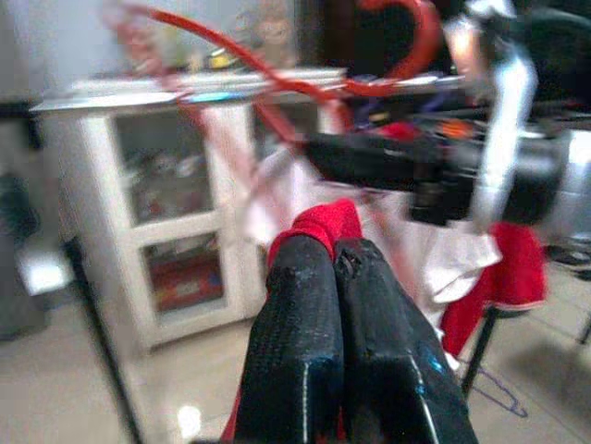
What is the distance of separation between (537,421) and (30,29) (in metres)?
1.591

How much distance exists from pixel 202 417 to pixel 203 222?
505mm

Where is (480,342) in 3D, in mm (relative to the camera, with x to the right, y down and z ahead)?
(378, 247, 761)

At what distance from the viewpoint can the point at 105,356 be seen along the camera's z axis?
1.945ft

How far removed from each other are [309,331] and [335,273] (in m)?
0.019

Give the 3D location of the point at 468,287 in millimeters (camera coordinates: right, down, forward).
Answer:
(286, 108, 617)

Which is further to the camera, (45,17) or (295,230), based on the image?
(45,17)

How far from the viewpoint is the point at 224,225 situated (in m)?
1.083

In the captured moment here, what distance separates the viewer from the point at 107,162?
899 millimetres

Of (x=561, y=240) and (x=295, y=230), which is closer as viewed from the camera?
(x=295, y=230)

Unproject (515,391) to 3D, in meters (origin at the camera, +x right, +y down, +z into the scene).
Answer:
(0.599, 0.462, 1.010)

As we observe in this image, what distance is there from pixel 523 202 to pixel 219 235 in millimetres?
973

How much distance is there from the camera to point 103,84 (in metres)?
0.834

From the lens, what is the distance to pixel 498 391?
1010 millimetres

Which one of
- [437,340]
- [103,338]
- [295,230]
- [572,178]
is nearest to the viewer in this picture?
[437,340]

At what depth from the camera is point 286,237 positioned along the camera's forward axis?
0.282 feet

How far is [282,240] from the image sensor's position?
85mm

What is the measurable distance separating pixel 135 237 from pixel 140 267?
0.314 ft

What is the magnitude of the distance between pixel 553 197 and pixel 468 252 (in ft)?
1.467

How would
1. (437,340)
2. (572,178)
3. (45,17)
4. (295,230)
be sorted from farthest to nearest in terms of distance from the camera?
(45,17), (572,178), (295,230), (437,340)

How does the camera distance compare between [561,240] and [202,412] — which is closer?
[561,240]

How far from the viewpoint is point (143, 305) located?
1.069 meters

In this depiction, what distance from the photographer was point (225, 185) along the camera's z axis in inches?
40.31
